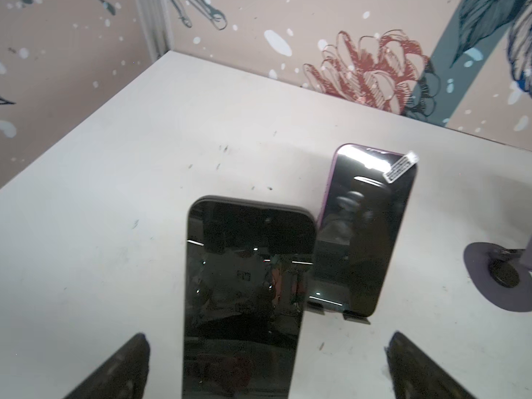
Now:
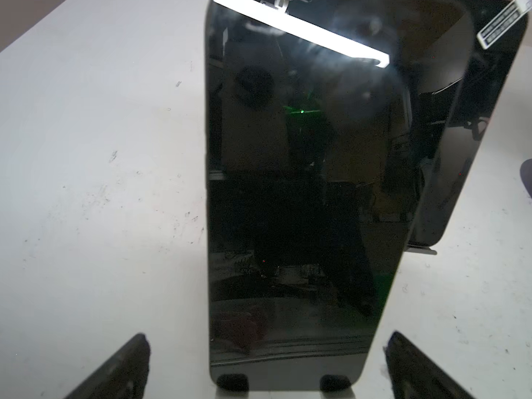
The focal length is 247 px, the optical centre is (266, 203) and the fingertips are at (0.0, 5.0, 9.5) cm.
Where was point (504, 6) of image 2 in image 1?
[399, 158]
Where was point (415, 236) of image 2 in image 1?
[354, 308]
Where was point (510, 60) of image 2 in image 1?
[408, 190]
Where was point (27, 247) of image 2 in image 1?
[64, 294]
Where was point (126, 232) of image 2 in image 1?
[138, 286]
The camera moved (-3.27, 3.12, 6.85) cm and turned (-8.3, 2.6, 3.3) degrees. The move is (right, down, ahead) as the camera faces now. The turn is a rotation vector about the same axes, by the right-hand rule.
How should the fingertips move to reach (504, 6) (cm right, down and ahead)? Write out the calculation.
In image 1: (399, 158)
Lens distortion: small
Without the rotation = (399, 158) rotated by (8.3, -2.6, -3.3) degrees = (386, 114)
Disparity in x = 386 − 504 = -118 px
Pixels from centre = 386 − 266 = 120 px
Depth = (focal length × move right − pixels from centre × move ahead) ÷ disparity = (247 × (-3.27) − 120 × 6.85) ÷ (-118) = (-807.69 − 822) ÷ (-118) = -1629.69 ÷ (-118) = 13.8 cm
Right of the camera ≈ 13.4 cm
Down from the camera ≈ -10.4 cm
From the fingertips = (right, down, depth) − fingertips = (13.4, -10.4, 13.8) − (0.0, 5.0, 9.5) = (13.4, -15.4, 4.3) cm
Between the fingers? no
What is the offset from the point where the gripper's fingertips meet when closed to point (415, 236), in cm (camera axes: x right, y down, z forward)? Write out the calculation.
In image 1: (354, 308)
Lens distortion: small
Without the rotation = (354, 308) rotated by (8.3, -2.6, -3.3) degrees = (342, 262)
Disparity in x = 342 − 415 = -73 px
Pixels from centre = 342 − 266 = 76 px
Depth = (focal length × move right − pixels from centre × move ahead) ÷ disparity = (247 × (-3.27) − 76 × 6.85) ÷ (-73) = (-807.69 − 520.6) ÷ (-73) = -1328.29 ÷ (-73) = 18.2 cm
Right of the camera ≈ 11.1 cm
Down from the camera ≈ 2.3 cm
From the fingertips = (right, down, depth) − fingertips = (11.1, 2.3, 18.2) − (0.0, 5.0, 9.5) = (11.1, -2.7, 8.7) cm
Between the fingers? no
